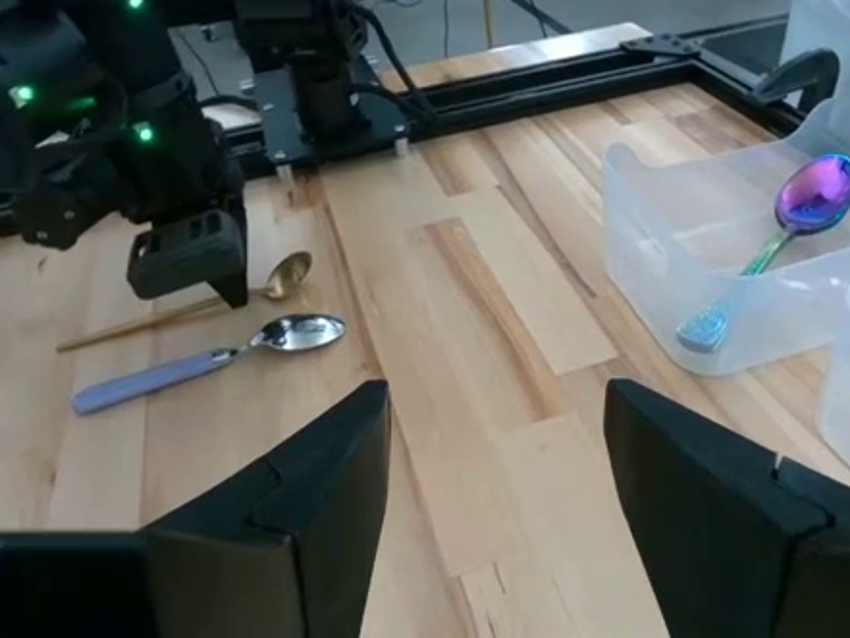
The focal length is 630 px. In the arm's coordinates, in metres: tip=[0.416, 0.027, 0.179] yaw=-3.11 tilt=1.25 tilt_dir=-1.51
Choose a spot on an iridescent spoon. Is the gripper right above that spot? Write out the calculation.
Iridescent spoon: at (814, 197)
Going straight down, the gripper lands: below the picture
Offset right in the picture ≈ 0.213 m
Offset up in the picture ≈ 0.281 m
Picture right, in the arm's axes = (cos(yaw), sin(yaw)) = (cos(-3.11), sin(-3.11)) = (-1.000, -0.032)
Picture up, in the arm's axes = (-sin(yaw), cos(yaw)) = (0.032, -1.000)
Move = offset right × picture right + offset up × picture up = 0.213 × (-1.000, -0.032) + 0.281 × (0.032, -1.000) = (-0.204, -0.288) m
New position = tip + move = (0.416, 0.027) + (-0.204, -0.288) = (0.212, -0.261) m
Distance to move = √((-0.204)² + (-0.288)²) = 0.353 m
Lined up (within 0.02 m)? 0.353 ≥ 0.02, so no
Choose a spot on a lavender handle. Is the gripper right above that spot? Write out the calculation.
Lavender handle: at (116, 390)
Going straight down, the gripper lands: below the picture
Offset right in the picture ≈ -0.224 m
Offset up in the picture ≈ 0.178 m
Picture right, in the arm's axes = (cos(yaw), sin(yaw)) = (cos(-3.11), sin(-3.11)) = (-1.000, -0.032)
Picture up, in the arm's axes = (-sin(yaw), cos(yaw)) = (0.032, -1.000)
Move = offset right × picture right + offset up × picture up = -0.224 × (-1.000, -0.032) + 0.178 × (0.032, -1.000) = (0.230, -0.171) m
New position = tip + move = (0.416, 0.027) + (0.230, -0.171) = (0.646, -0.144) m
Distance to move = √(0.230² + (-0.171)²) = 0.287 m
Lined up (within 0.02 m)? 0.287 ≥ 0.02, so no
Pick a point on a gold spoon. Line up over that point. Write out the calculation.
Gold spoon: at (288, 274)
Going straight down, the gripper lands: below the picture
Offset right in the picture ≈ -0.136 m
Offset up in the picture ≈ 0.265 m
Picture right, in the arm's axes = (cos(yaw), sin(yaw)) = (cos(-3.11), sin(-3.11)) = (-1.000, -0.032)
Picture up, in the arm's axes = (-sin(yaw), cos(yaw)) = (0.032, -1.000)
Move = offset right × picture right + offset up × picture up = -0.136 × (-1.000, -0.032) + 0.265 × (0.032, -1.000) = (0.144, -0.261) m
New position = tip + move = (0.416, 0.027) + (0.144, -0.261) = (0.560, -0.234) m
Distance to move = √(0.144² + (-0.261)²) = 0.298 m
Lined up already (within 0.02 m)? 0.298 ≥ 0.02, so no
